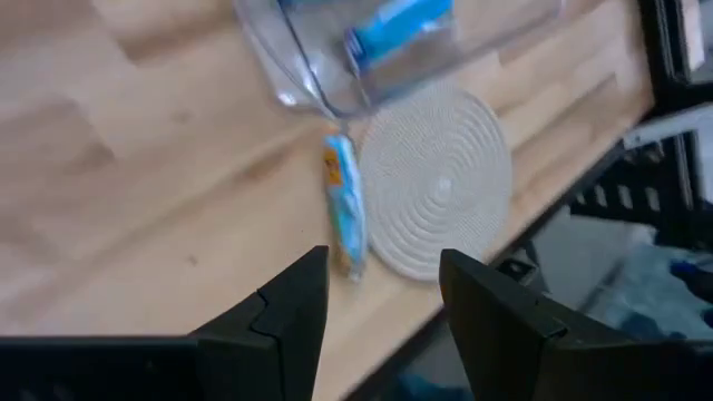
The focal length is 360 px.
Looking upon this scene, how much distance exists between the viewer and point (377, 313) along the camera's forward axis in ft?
1.21

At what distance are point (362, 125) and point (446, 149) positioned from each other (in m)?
0.11

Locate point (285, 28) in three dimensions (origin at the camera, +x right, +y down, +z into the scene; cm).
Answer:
(-5.8, -13.8, 28.0)

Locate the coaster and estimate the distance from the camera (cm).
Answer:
(438, 182), 38.5 cm

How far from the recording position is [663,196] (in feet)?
2.17

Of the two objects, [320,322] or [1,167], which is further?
[1,167]

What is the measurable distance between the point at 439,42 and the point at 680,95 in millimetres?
491

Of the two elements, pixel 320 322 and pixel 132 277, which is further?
pixel 132 277

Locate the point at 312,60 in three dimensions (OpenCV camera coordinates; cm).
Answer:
(-3.8, -11.8, 29.5)

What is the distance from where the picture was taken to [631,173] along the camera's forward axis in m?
0.68

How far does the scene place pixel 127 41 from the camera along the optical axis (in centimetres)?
23.0

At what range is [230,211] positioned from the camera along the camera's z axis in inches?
10.94

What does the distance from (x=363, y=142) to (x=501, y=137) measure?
0.19 metres

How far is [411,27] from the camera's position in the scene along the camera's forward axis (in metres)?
0.32

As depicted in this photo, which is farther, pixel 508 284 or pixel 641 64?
pixel 641 64

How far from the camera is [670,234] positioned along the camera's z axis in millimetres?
686

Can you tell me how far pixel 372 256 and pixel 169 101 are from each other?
0.22m

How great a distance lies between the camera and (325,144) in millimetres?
304
